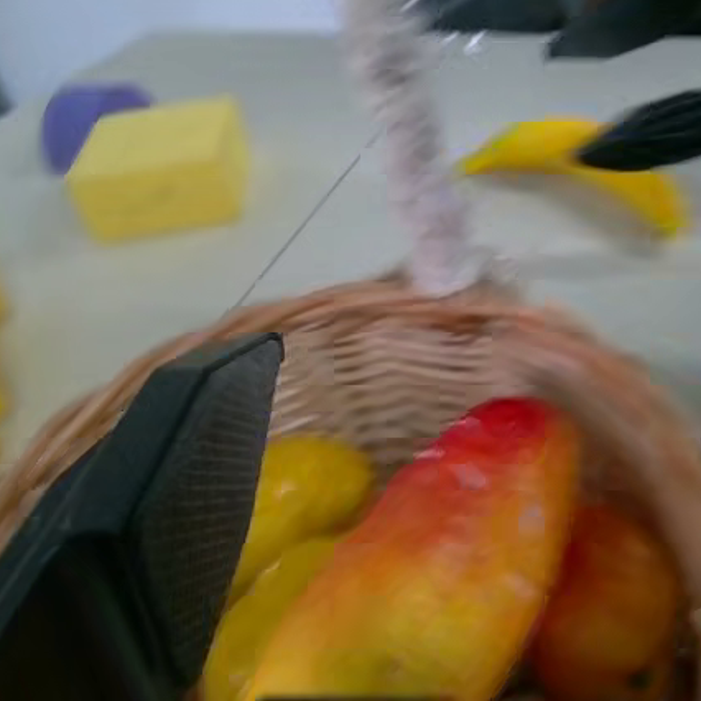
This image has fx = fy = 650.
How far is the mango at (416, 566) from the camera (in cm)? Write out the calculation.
Real span ~ 4.8 cm
Endpoints: (356, 526), (526, 639)
Span in the image = sqrt((526 - 356)**2 + (639 - 526)**2) = 204 px
Depth = focal length * real span / span in the image = 650 * 4.8 / 204 = 15.3 cm
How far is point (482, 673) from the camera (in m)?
0.139
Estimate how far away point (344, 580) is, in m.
0.150
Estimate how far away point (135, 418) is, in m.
0.070
